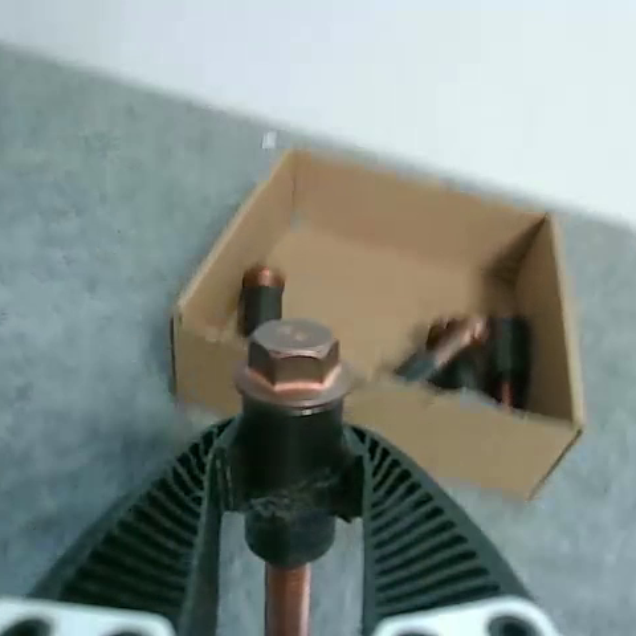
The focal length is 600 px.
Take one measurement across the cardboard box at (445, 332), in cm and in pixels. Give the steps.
True size ≈ 15.4 cm
Edge pixels: (204, 260), (578, 373)
Size in the image = √((578 - 204)² + (373 - 260)²) = 391 px
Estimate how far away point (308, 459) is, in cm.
10.5
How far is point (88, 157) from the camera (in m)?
0.390
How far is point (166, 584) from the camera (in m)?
0.081
